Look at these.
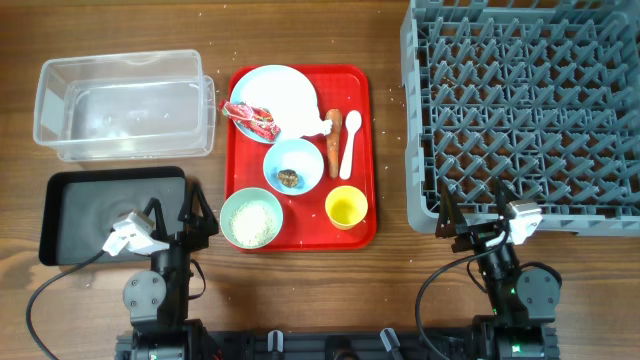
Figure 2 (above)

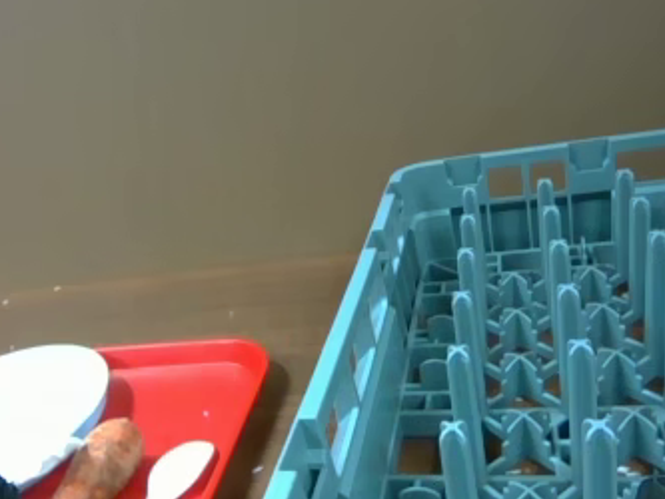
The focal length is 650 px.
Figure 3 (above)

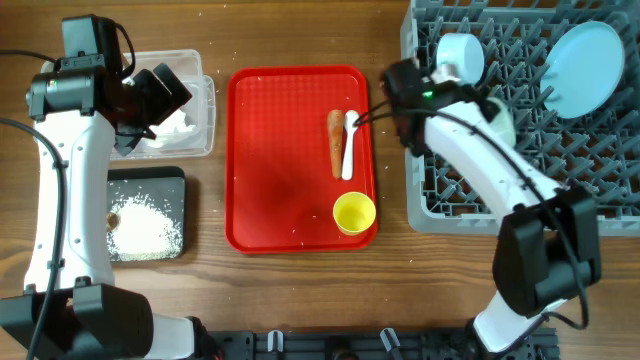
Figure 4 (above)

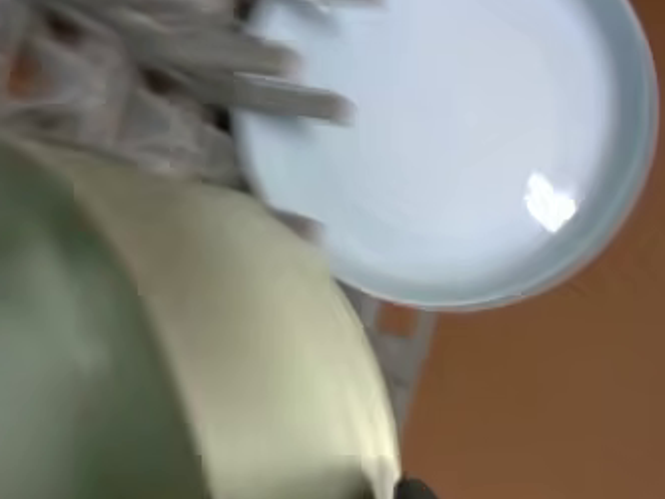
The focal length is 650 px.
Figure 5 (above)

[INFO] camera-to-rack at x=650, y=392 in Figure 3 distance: 35.2cm.
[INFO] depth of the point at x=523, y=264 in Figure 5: 29.9cm.
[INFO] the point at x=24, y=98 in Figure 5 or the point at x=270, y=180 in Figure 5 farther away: The point at x=270, y=180 in Figure 5.
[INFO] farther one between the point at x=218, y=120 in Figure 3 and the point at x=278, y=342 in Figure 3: The point at x=218, y=120 in Figure 3.
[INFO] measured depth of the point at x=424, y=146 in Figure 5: 30.6cm.
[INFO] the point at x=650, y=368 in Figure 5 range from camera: 54.0cm.
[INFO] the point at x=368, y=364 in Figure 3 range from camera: 34.6cm.
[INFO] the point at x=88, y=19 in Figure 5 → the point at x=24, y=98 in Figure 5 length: 4.0cm.
